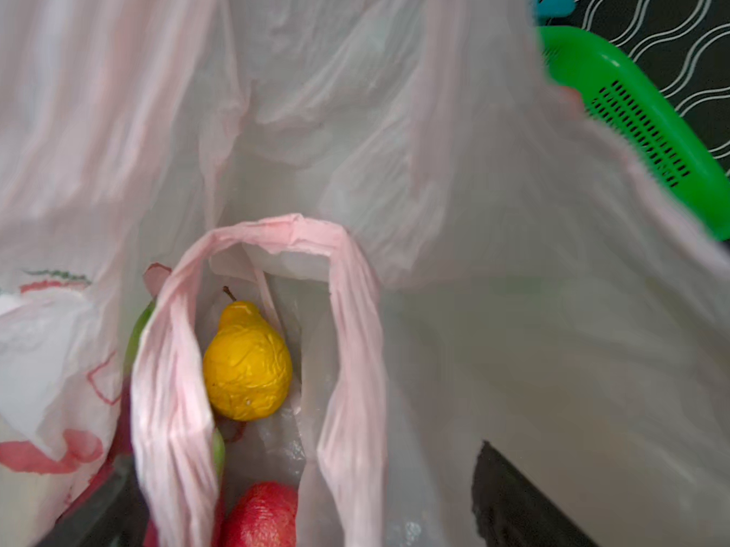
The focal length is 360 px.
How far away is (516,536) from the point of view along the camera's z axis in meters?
0.084

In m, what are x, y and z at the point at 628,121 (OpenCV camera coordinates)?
(0.296, -0.164, 0.458)

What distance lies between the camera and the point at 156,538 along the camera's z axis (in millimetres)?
85

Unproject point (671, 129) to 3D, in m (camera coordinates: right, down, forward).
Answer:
(0.319, -0.144, 0.431)

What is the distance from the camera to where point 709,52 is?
0.428m

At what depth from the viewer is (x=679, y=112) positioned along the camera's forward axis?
45.6 cm

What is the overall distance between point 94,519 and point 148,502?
2.1 centimetres

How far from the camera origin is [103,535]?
6.7cm

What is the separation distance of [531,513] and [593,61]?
1.726 feet

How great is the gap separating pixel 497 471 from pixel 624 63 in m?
0.520

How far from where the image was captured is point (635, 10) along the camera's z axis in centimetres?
46.5

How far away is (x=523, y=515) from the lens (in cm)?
8.0

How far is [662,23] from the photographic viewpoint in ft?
1.478

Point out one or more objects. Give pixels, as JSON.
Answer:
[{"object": "yellow toy pear", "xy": [247, 366]}, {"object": "red toy fruit", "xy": [260, 533]}]
